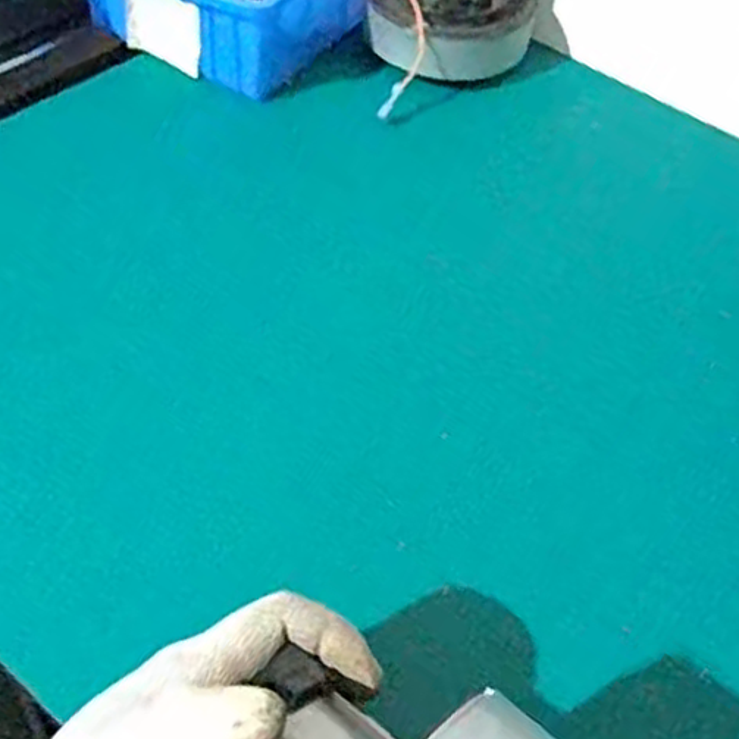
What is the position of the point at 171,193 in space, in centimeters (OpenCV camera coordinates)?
(-15.2, -13.1, 69.5)

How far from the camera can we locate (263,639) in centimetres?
30.3

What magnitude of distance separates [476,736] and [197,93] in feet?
1.80

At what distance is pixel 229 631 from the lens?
11.99 inches

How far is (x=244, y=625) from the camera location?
306 mm

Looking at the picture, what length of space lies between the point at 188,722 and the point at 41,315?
48.3cm

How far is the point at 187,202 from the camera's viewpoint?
2.305 feet

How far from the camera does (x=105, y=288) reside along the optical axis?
2.289 feet

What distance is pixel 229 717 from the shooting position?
0.25m

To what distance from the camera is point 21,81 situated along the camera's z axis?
0.68 meters

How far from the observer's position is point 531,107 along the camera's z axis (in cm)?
69.7

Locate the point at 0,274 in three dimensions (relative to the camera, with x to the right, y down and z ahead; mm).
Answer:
(-266, -66, 649)

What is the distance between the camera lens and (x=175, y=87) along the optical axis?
0.67 m

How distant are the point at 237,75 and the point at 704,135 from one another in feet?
1.11

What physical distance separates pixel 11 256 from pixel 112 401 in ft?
0.42

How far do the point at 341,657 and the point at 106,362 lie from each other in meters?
0.46

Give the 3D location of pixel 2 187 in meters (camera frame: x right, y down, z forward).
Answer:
(-0.260, -0.126, 0.644)
